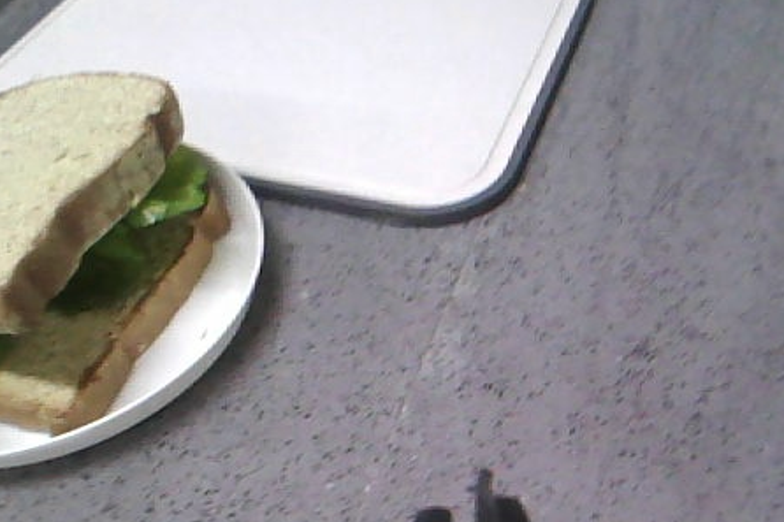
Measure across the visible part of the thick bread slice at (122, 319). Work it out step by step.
Real size ≈ 12.4 cm
Edge pixels: (8, 421), (228, 227)
Size in the image = √((228 - 8)² + (421 - 227)²) = 293 px
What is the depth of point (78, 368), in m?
0.325
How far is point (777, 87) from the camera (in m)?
0.461
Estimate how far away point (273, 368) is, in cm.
34.9
